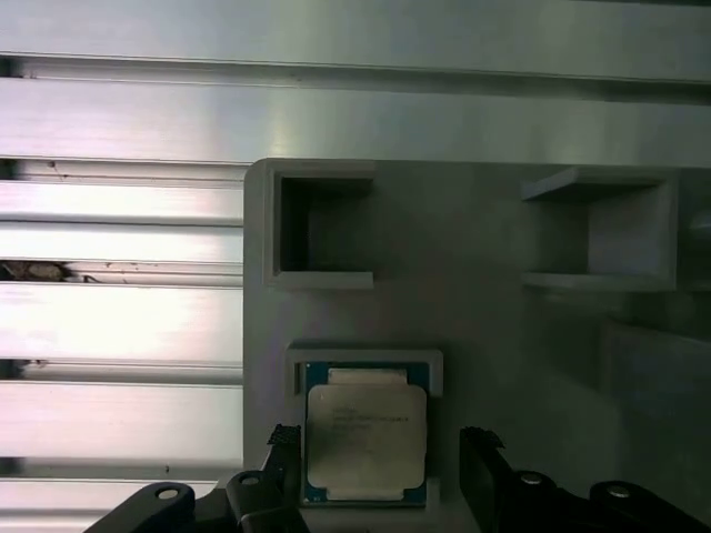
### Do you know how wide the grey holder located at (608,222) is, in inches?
Something like 1.8 in.

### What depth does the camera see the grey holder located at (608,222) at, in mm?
Estimated at 158 mm.

